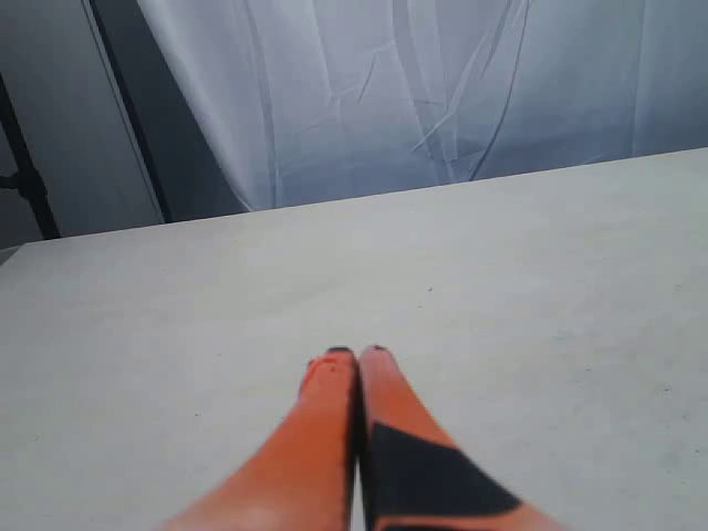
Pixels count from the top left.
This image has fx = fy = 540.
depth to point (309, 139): 74.9 cm.
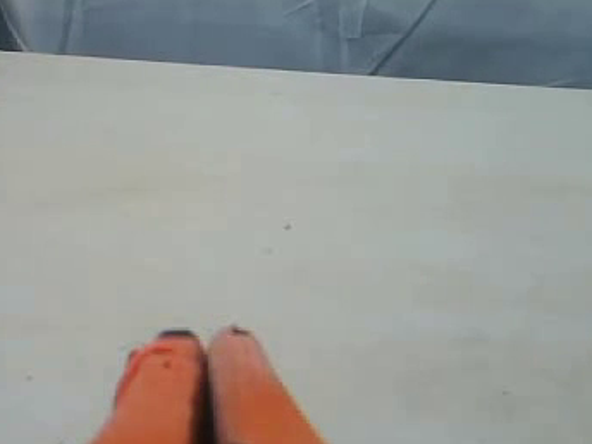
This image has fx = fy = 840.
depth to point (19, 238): 45.3 cm.
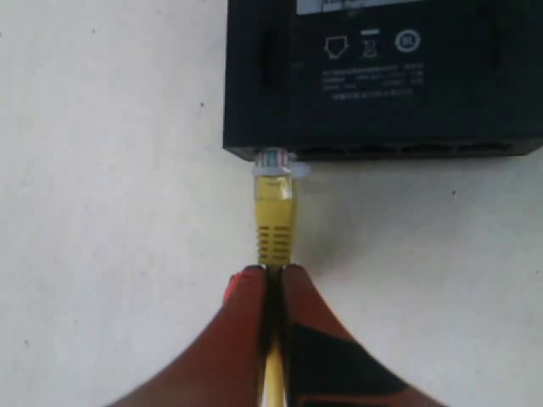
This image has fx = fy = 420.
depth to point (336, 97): 10.8 cm.
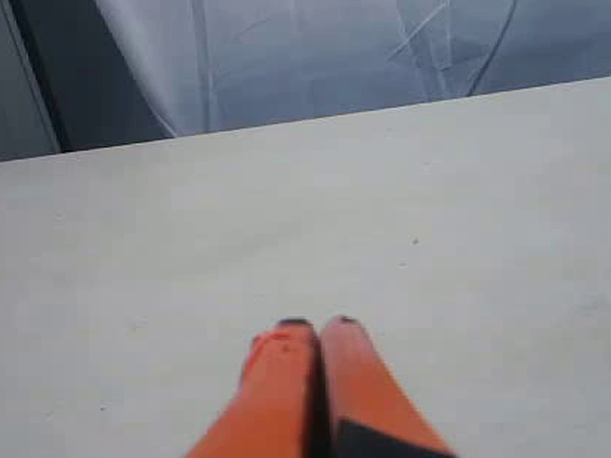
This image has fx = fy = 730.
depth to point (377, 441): 8.2 cm.
